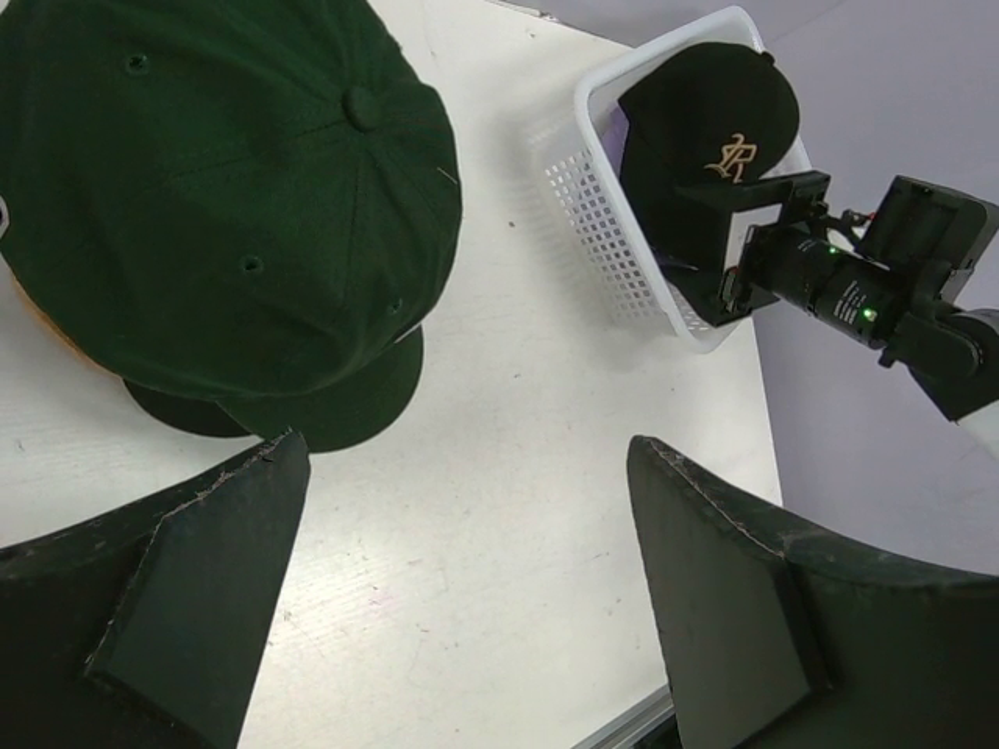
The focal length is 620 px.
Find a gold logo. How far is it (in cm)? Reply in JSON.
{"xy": [737, 155], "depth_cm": 57.9}
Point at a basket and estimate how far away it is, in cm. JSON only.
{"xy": [598, 219], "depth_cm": 53.8}
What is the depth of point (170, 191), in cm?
18.7
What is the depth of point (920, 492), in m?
0.724
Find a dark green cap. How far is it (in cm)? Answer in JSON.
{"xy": [230, 194], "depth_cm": 19.2}
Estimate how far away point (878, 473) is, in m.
0.759
